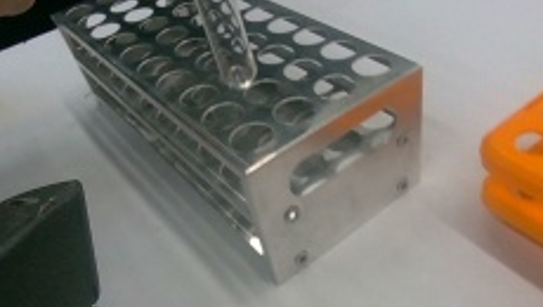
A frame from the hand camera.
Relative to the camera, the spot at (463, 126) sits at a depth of 0.311 meters.
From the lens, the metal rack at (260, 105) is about 0.234 meters away.
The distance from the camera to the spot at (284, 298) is 0.240 meters.
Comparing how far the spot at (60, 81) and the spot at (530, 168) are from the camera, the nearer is the spot at (530, 168).
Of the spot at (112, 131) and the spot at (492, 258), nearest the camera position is the spot at (492, 258).
